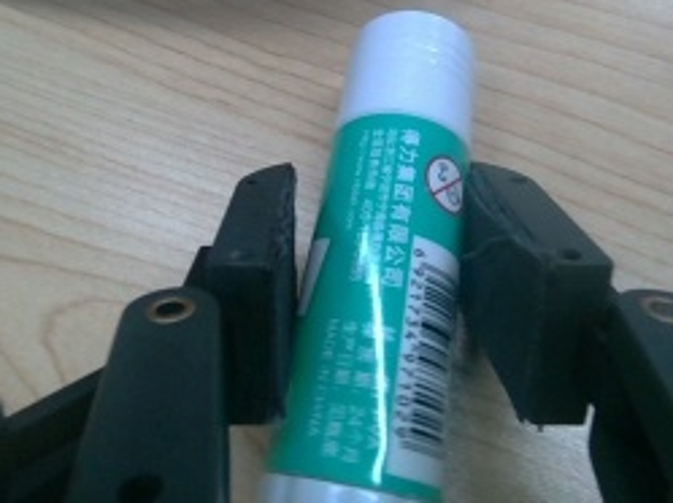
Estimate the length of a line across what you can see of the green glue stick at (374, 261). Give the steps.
Physical size ≈ 2.1 cm
Edge pixels: (312, 255), (457, 269)
Size in pixels = sqrt((457 - 312)^2 + (269 - 255)^2) = 146 px
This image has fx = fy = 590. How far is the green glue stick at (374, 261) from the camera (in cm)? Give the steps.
Depth = focal length * physical size / size in pixels = 590 * 2.1 / 146 = 8.5 cm
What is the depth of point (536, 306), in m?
0.07
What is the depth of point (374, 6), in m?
0.15
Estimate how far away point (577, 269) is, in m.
0.07
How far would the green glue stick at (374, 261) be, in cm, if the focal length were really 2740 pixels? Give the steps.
Depth = focal length * physical size / size in pixels = 2740 * 2.1 / 146 = 39.4 cm
